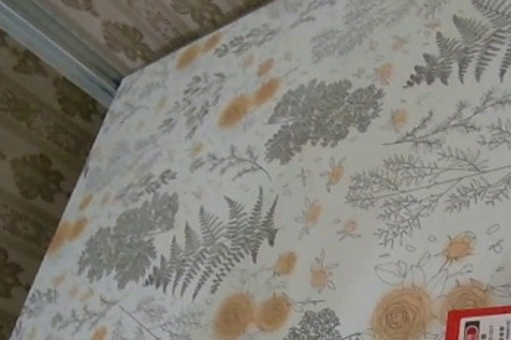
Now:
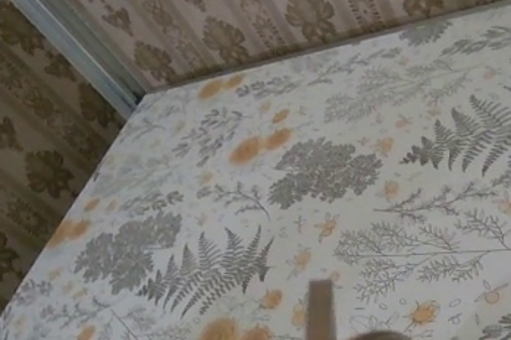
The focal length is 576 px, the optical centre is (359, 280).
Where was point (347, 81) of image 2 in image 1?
[331, 14]
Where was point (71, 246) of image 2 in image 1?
[71, 248]
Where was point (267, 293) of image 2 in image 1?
[280, 258]
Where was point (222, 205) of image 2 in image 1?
[218, 174]
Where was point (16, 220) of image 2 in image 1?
[14, 232]
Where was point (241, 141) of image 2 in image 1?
[228, 103]
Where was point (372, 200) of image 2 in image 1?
[379, 134]
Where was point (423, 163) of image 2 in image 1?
[430, 82]
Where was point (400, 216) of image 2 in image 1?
[413, 145]
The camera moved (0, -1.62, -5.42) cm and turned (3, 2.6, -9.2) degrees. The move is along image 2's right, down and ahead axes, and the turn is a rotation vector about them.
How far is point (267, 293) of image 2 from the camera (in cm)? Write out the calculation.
In image 1: (280, 258)
Lens distortion: small
With the camera's turn undone = (280, 258) rotated by (-3, -2.6, 9.2) degrees = (256, 273)
Shift in y = 273 − 293 = -20 px
Pixels from centre = 273 − 280 = -7 px
Depth = (focal length × move down − pixels from centre × move ahead) ÷ shift = (576 × (-1.62) − (-7) × (-5.42)) ÷ (-20) = (-933.12 − 37.94) ÷ (-20) = -971.06 ÷ (-20) = 48.6 cm
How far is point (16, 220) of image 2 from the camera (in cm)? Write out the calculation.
In image 1: (14, 232)
Lens distortion: small
With the camera's turn undone = (14, 232) rotated by (-3, -2.6, 9.2) degrees = (-10, 203)
Shift in x = -10 − 16 = -26 px
Pixels from centre = -10 − 359 = -369 px
Depth = (focal length × move right − pixels from centre × move ahead) ÷ shift = (576 × 0 − (-369) × (-5.42)) ÷ (-26) = (0 − 1999.98) ÷ (-26) = -1999.98 ÷ (-26) = 76.9 cm
